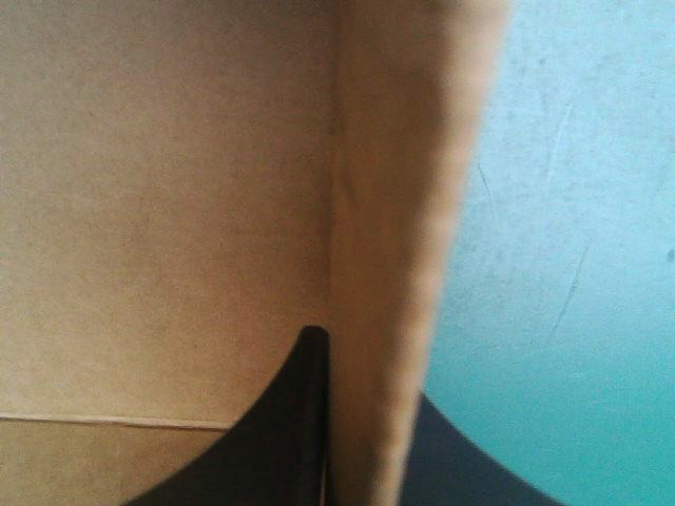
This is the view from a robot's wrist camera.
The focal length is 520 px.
Input: i need the depth for pixel (244, 93)
Output: about 179 millimetres
Input: does pixel (470, 421) sit closer to the lens than pixel (219, 80) does
Reply YES or NO.
Output: NO
Input: What's the depth to pixel (222, 371)?
Output: about 201 millimetres
Input: How far back from the lens is pixel (555, 170)?
Output: about 187 millimetres
Input: I need the actual distance from pixel (470, 421) to pixel (244, 93), not the on-screen one.
Output: about 152 millimetres
Input: i need the depth for pixel (484, 124)
Output: about 183 millimetres
